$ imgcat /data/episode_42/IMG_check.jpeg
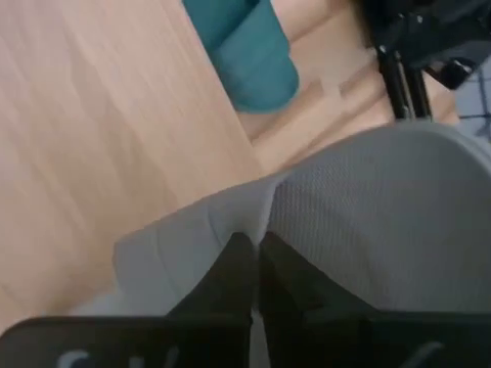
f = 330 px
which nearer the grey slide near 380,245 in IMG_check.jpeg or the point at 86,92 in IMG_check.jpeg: the grey slide near 380,245 in IMG_check.jpeg
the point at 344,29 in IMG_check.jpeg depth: 19.9 inches
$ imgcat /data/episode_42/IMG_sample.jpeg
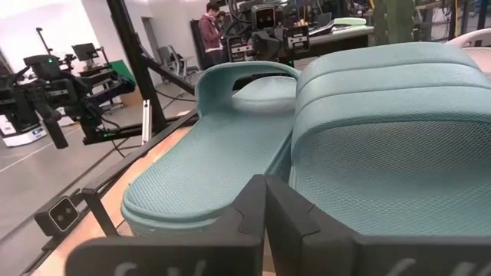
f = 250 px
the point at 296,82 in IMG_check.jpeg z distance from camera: 17.3 inches
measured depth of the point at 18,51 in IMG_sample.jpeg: 187.8 inches
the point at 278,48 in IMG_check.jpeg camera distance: 15.0 inches
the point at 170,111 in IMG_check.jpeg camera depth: 14.9 inches
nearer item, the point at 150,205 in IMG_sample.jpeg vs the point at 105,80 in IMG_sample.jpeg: the point at 150,205 in IMG_sample.jpeg
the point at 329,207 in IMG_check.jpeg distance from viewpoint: 5.4 inches
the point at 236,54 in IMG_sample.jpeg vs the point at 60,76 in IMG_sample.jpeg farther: the point at 60,76 in IMG_sample.jpeg
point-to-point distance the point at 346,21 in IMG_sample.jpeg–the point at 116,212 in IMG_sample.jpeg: 41.8 inches
